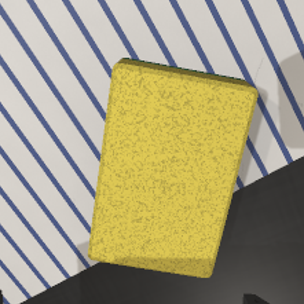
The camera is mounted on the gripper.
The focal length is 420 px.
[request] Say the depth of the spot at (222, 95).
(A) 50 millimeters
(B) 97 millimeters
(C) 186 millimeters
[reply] C
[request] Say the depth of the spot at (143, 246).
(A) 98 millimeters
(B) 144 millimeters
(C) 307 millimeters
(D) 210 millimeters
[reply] D
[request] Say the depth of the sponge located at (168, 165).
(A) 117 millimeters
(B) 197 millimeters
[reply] B
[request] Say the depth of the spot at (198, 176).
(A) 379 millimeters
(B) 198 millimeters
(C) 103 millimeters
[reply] B
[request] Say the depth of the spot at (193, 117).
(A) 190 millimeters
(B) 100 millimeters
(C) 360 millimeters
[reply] A
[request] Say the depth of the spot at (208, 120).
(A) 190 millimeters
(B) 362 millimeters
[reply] A
